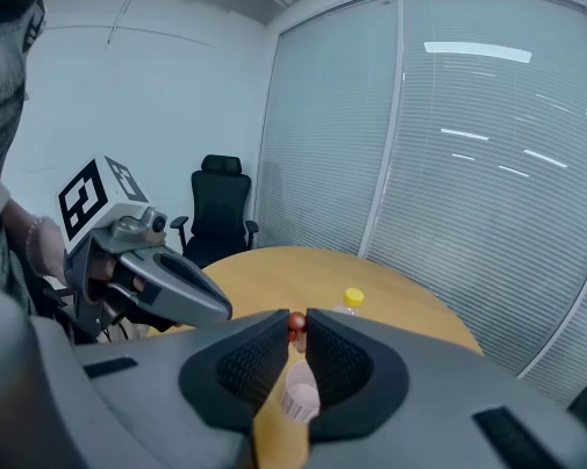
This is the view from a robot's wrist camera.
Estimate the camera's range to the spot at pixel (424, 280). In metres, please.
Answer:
About 0.72 m.
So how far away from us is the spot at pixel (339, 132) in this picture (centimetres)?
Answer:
Roughly 90 cm from the viewpoint.
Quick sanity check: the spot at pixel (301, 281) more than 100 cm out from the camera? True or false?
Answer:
false
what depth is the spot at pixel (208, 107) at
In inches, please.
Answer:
About 47 in from the camera.
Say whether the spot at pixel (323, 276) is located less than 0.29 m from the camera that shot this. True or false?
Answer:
false
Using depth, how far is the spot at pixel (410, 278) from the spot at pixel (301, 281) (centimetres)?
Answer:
Around 57 cm.
